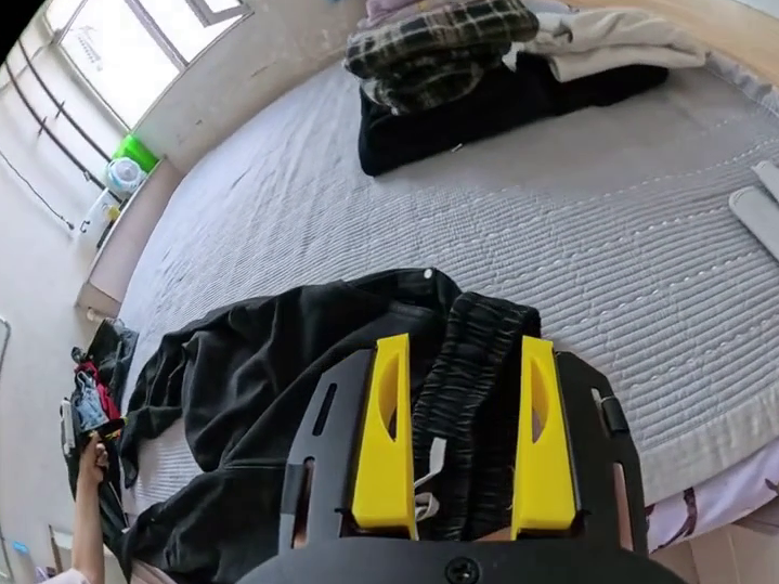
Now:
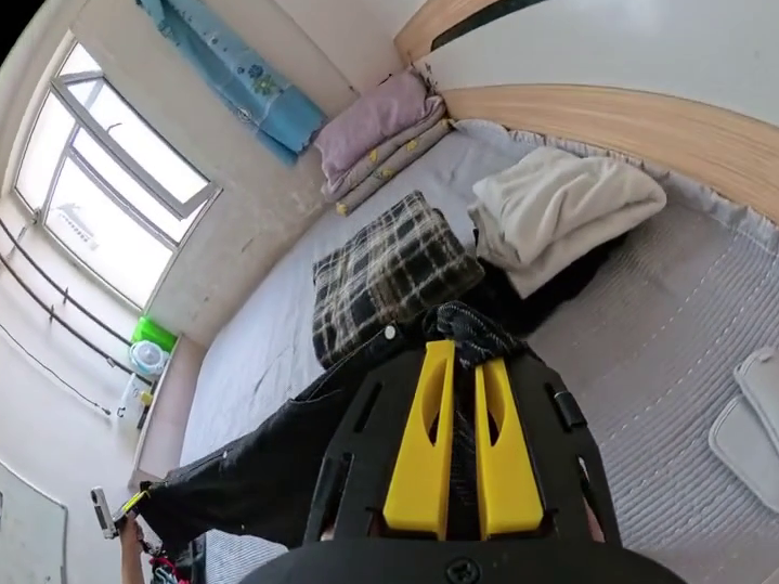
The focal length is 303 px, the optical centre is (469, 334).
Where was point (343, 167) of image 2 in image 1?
[389, 7]
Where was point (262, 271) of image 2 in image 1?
[266, 101]
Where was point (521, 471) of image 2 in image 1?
moved
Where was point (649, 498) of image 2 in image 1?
[669, 240]
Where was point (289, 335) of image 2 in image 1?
[284, 137]
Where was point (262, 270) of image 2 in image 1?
[266, 100]
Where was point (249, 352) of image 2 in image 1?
[233, 162]
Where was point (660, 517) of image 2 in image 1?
[681, 258]
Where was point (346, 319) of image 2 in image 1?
[391, 33]
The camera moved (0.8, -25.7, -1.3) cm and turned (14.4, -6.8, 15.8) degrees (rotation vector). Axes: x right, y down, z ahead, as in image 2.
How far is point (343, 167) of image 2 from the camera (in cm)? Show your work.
Match in image 1: (389, 7)
Lens distortion: too large to triangulate
Estimated depth ≈ 116.9 cm
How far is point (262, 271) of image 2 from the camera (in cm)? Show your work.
Match in image 1: (266, 101)
Lens distortion: too large to triangulate
Estimated depth ≈ 166.8 cm
